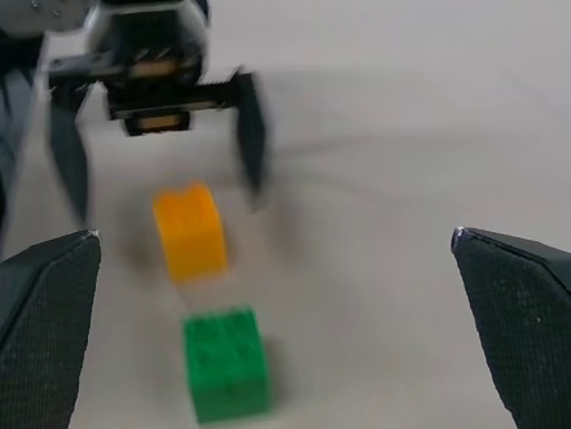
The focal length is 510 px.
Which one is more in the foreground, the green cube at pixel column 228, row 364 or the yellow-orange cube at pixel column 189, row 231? the green cube
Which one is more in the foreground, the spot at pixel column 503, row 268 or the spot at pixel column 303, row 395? the spot at pixel column 503, row 268
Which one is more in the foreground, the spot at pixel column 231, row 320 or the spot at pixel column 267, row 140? the spot at pixel column 231, row 320
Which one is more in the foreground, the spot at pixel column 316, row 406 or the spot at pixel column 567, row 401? the spot at pixel column 567, row 401
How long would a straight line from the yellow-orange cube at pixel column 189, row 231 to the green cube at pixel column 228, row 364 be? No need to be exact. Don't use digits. eight centimetres
